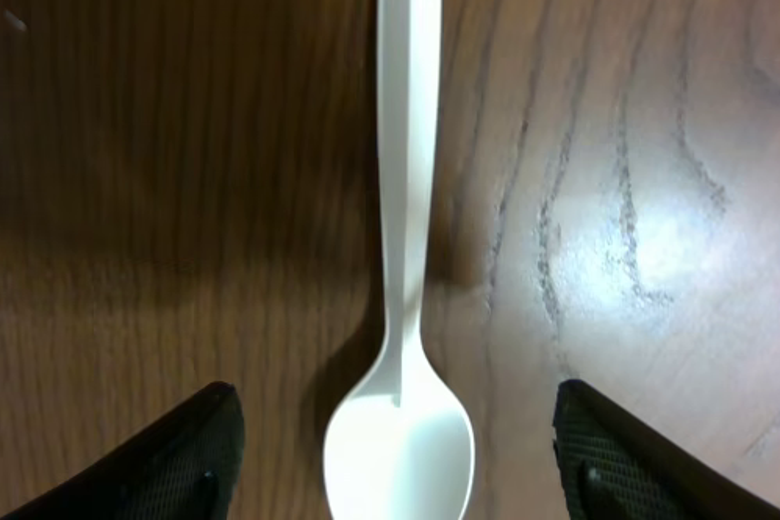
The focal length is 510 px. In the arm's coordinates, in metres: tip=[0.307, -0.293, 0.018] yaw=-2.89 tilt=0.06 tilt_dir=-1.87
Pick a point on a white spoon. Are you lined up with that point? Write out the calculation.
White spoon: pixel (399, 439)
Going straight down, the gripper lands at: (385, 350)
Offset right in the image ≈ 0.003 m
Offset up in the image ≈ -0.025 m
Image right, in the arm's axes = (cos(yaw), sin(yaw)) = (cos(-2.89), sin(-2.89)) = (-0.969, -0.249)
Image up, in the arm's axes = (-sin(yaw), cos(yaw)) = (0.249, -0.969)
Move = offset right * image right + offset up * image up = 0.003 * (-0.969, -0.249) + (-0.025) * (0.249, -0.969) = (-0.009, 0.023) m
New position = tip + move = (0.307, -0.293) + (-0.009, 0.023) = (0.298, -0.270) m
Length of the move = sqrt((-0.009)^2 + 0.023^2) = 0.025 m
Lined up (within 0.02 m)? 0.025 >= 0.02, so no
